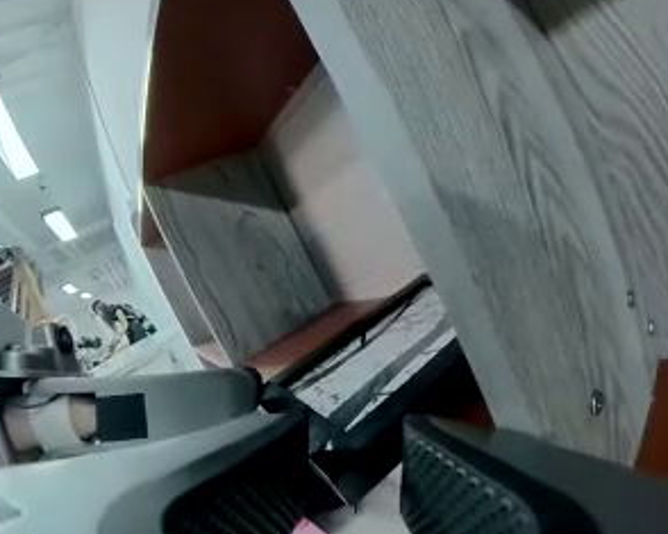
Q: Would you say the surface at (462,110) lies more than 3 cm from where the camera is?
A: yes
Q: Quick one: the wood-grain divider near (435,198) nearer the lens than the surface at (223,289)?
A: yes
Q: What distance is the surface at (187,35) from the camera at? [cm]
A: approx. 15.1 cm
Q: Estimate the real-world distance between the wood-grain divider near (435,198) and the surface at (221,419). [cm]
A: approx. 14.2 cm
